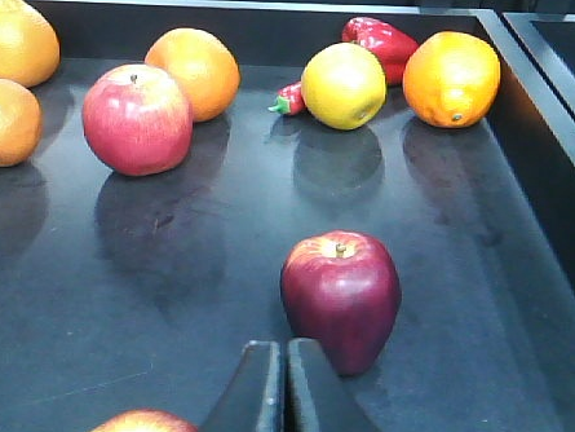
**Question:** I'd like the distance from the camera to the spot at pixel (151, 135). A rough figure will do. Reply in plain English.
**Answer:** Its depth is about 54 cm.

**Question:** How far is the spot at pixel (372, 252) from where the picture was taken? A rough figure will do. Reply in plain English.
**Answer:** Somewhere near 39 cm.

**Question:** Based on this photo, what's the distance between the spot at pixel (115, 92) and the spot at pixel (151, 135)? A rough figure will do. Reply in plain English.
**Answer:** Best guess: 5 cm.

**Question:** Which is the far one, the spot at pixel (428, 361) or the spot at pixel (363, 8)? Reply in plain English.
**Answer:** Looks like the spot at pixel (363, 8).

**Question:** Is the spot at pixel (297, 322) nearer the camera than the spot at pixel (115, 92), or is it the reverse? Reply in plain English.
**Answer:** The spot at pixel (297, 322) is nearer.

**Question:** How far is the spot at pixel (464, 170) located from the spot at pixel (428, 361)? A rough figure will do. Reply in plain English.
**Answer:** About 27 cm apart.

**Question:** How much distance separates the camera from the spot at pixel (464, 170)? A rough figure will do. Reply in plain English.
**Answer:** I'd estimate 62 cm.

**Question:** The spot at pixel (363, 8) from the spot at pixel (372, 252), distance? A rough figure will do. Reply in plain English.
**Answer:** It's about 48 cm.

